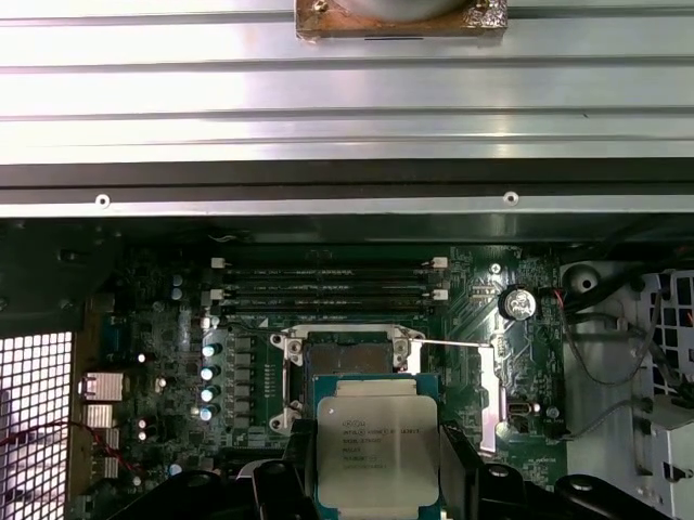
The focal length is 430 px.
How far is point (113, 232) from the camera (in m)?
0.239
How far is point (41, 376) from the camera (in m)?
0.230
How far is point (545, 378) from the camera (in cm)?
28.2
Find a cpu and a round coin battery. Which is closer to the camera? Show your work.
Cpu: at (376, 449), depth ≈ 15.0 cm
Round coin battery: at (519, 302), depth ≈ 28.1 cm
Depths: 15.0 < 28.1
Closer: cpu
